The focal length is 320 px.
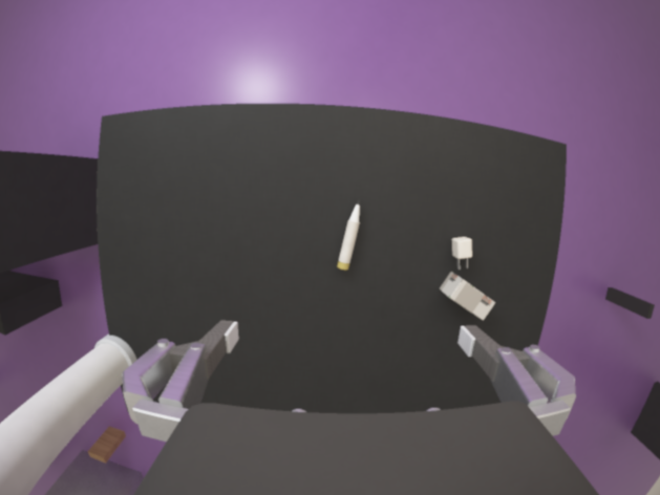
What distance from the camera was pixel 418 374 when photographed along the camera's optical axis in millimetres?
467

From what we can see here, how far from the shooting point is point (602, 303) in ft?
4.218

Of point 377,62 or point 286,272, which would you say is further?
point 377,62

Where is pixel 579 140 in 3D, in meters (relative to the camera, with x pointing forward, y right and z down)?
(1.142, 1.195, -0.514)

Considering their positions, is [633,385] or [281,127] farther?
[633,385]

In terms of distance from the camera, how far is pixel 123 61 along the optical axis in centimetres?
107.5

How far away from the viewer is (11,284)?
105.0 centimetres

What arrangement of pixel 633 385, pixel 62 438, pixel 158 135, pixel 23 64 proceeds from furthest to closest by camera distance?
pixel 633 385 > pixel 23 64 > pixel 158 135 > pixel 62 438

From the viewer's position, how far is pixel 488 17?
105.0 centimetres

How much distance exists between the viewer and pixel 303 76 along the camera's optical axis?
1.111m

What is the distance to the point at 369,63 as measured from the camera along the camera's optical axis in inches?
43.39

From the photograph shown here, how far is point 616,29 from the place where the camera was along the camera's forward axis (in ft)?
3.318

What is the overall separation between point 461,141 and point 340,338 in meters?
0.332

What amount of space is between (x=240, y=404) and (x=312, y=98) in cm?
105.9

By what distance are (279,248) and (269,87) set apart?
94.0cm

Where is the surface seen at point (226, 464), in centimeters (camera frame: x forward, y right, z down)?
(5.0, -2.0, 4.2)

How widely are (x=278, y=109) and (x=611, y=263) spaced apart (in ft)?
5.947
